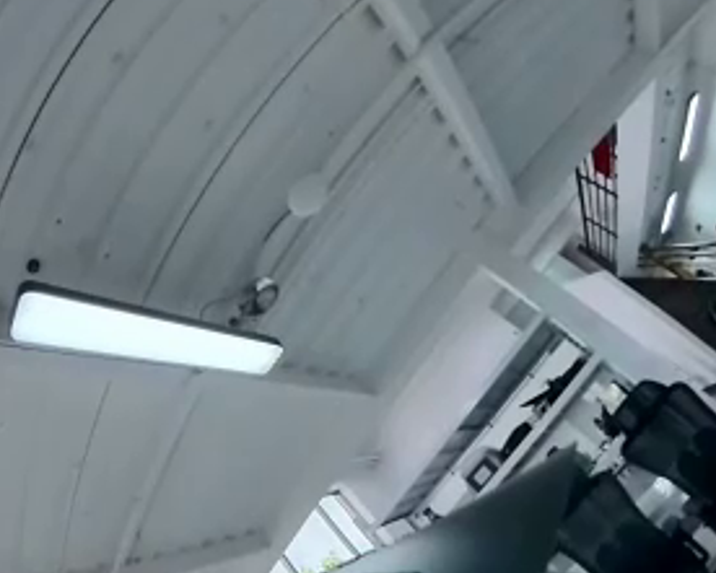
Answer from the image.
Estimate the distance from the camera to the surface at (437, 92). Answer in metres. A rough figure will do.
2.0 m
Estimate the distance from the camera to the surface at (385, 436). Answer in metres. A rough figure will do.
7.3 m
Estimate the distance from the camera to the surface at (299, 325). Answer in metres. A rough figure will do.
2.5 m
Estimate the distance from the camera to the surface at (149, 400). Answer in metres. A rough figure will do.
2.1 m
